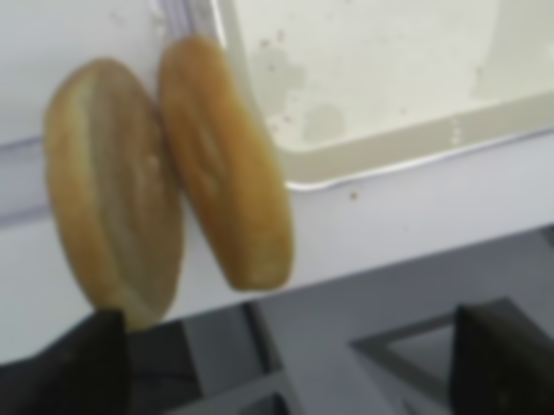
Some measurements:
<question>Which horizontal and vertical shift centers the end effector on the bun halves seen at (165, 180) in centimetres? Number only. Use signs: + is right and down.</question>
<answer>-4.6, -0.5</answer>
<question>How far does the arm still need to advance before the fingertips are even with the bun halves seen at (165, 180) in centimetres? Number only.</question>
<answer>10.3</answer>
